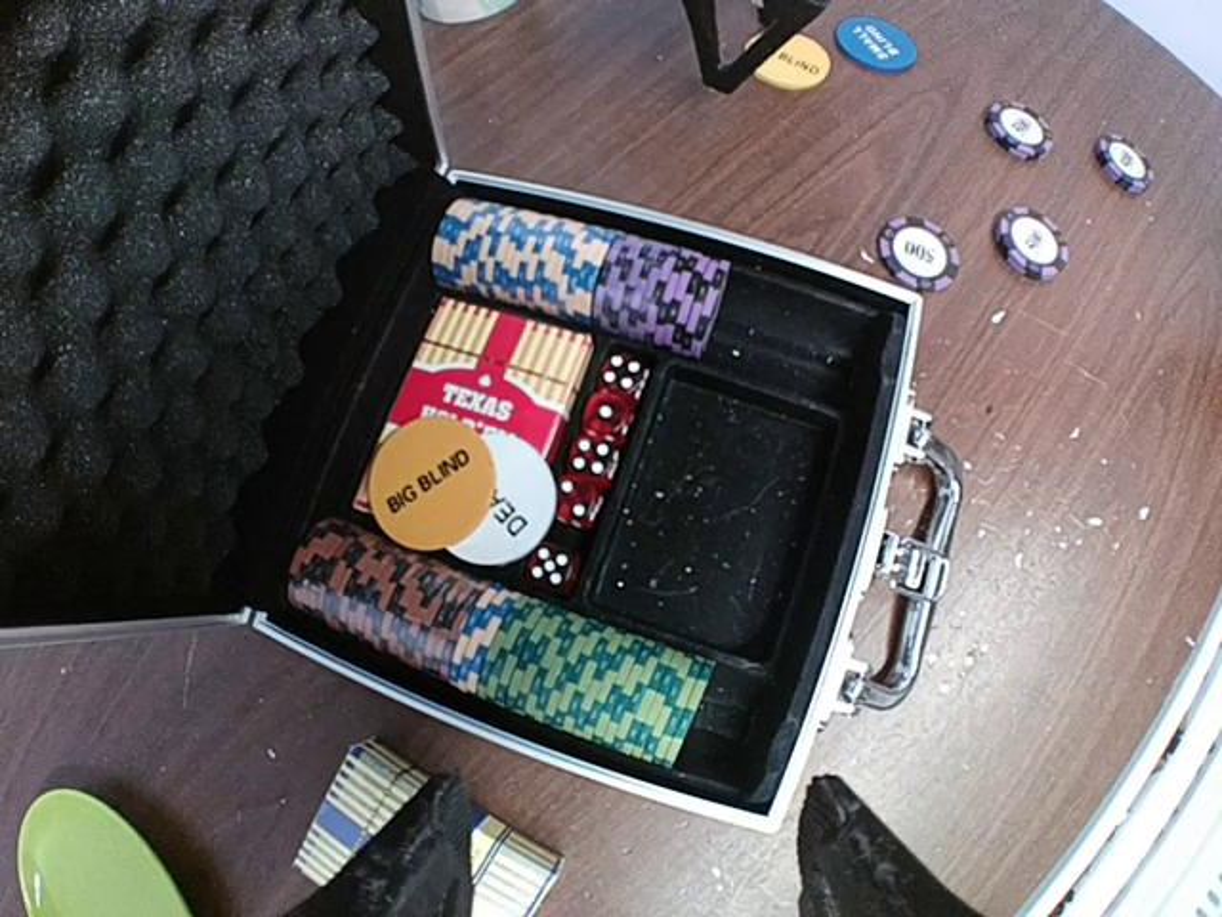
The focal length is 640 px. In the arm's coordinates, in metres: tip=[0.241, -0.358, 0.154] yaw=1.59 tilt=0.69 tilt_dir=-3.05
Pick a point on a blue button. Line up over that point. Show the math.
Blue button: at (871, 42)
Going straight down, the gripper lands at: (650, 734)
Gap right in the picture ~ 0.129 m
Gap up in the picture ~ 0.348 m
Picture right, in the arm's axes = (cos(yaw), sin(yaw)) = (cos(1.59), sin(1.59)) = (-0.019, 1.000)
Picture up, in the arm's axes = (-sin(yaw), cos(yaw)) = (-1.000, -0.019)
Move = gap right * picture right + gap up * picture up = 0.129 * (-0.019, 1.000) + 0.348 * (-1.000, -0.019) = (-0.350, 0.122) m
Goal = tip + move = (0.241, -0.358) + (-0.350, 0.122) = (-0.109, -0.236) m
Distance to move = sqrt((-0.350)**2 + 0.122**2) = 0.371 m
Lined up before moving (within 0.02 m)? 0.371 >= 0.02, so no
